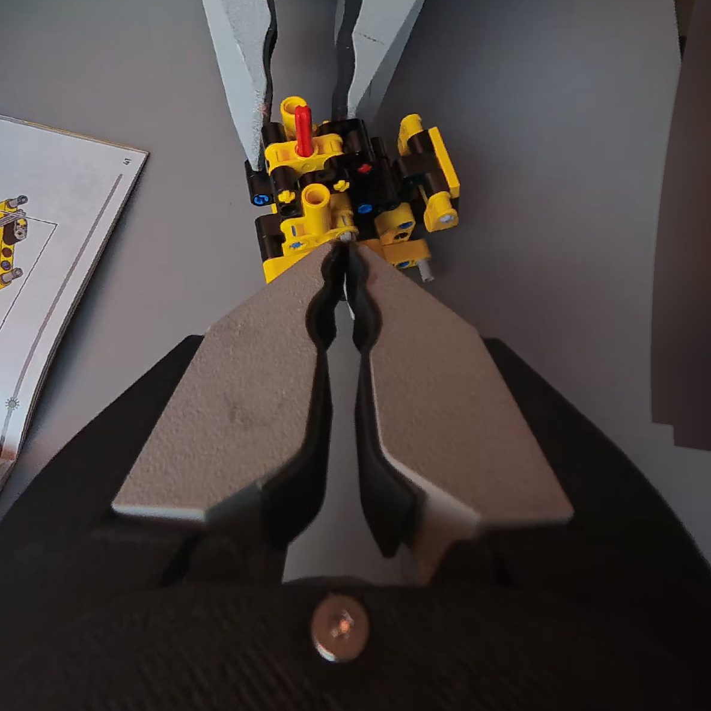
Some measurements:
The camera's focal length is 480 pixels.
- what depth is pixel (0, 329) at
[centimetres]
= 15.7
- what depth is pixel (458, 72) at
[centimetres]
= 21.4
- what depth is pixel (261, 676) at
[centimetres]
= 5.1
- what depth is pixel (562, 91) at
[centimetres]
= 22.0
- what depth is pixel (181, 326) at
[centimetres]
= 17.2
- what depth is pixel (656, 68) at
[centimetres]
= 23.2
